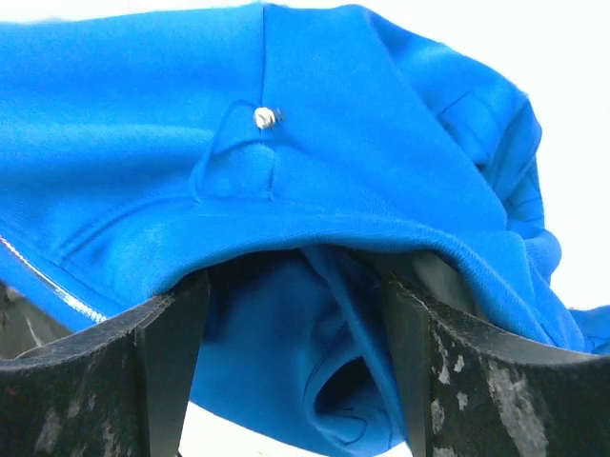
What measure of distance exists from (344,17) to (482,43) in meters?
0.232

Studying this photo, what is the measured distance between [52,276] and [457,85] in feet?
0.871

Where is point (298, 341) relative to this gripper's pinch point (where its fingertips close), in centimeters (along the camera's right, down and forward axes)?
(0.2, 3.0, 1.8)

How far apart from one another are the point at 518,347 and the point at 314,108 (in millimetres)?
163

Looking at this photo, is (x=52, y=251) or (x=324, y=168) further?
(x=324, y=168)

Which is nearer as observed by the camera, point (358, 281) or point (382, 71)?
point (358, 281)

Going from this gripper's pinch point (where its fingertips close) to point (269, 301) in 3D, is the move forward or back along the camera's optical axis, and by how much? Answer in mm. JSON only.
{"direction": "forward", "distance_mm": 21}

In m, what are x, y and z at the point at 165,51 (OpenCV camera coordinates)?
(-0.073, -0.092, 0.189)

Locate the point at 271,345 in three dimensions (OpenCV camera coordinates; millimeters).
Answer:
(-17, 51, 168)

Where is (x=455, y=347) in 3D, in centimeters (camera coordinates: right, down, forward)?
(3.0, 2.4, 7.6)

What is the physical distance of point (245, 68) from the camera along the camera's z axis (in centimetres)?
19.7

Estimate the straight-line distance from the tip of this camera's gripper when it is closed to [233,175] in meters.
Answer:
0.062

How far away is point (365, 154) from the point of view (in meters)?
0.200

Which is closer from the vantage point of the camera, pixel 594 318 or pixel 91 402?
pixel 91 402

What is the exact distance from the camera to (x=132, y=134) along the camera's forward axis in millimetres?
172

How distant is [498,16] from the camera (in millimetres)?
380

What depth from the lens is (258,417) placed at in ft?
0.547

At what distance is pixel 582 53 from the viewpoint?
34.8 cm

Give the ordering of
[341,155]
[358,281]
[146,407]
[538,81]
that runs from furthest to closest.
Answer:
[538,81] → [341,155] → [358,281] → [146,407]

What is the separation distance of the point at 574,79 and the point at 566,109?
0.106ft

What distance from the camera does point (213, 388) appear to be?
0.163 meters

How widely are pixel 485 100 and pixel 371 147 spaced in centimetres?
11.7

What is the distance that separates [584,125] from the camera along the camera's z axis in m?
0.332

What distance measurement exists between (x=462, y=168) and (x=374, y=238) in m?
0.129

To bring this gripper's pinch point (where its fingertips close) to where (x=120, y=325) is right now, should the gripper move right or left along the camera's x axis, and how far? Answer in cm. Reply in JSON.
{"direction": "left", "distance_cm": 4.0}

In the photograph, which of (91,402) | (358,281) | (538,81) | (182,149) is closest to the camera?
(91,402)

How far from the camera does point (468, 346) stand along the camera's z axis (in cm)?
7.1
